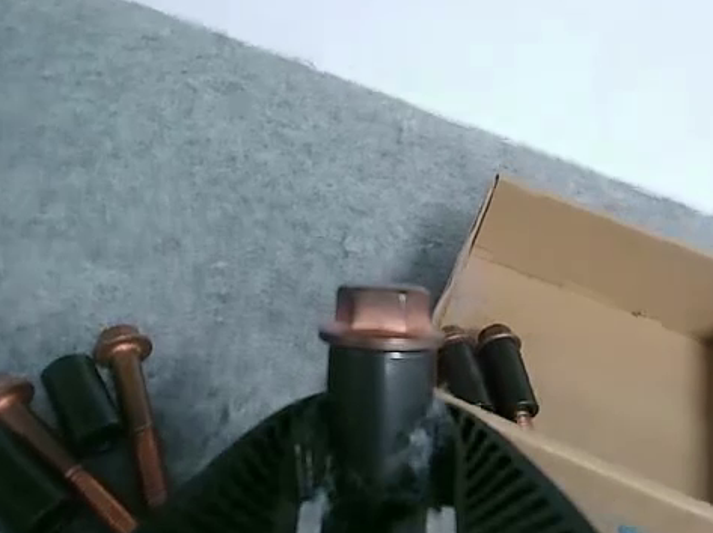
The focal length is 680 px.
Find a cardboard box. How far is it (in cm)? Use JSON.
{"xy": [665, 353], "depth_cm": 34.0}
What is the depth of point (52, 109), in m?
0.370
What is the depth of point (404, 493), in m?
0.104
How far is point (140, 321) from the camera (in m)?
0.281
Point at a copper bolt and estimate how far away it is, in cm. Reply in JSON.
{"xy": [122, 345], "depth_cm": 25.6}
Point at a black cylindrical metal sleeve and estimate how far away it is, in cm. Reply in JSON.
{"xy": [86, 413], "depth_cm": 23.1}
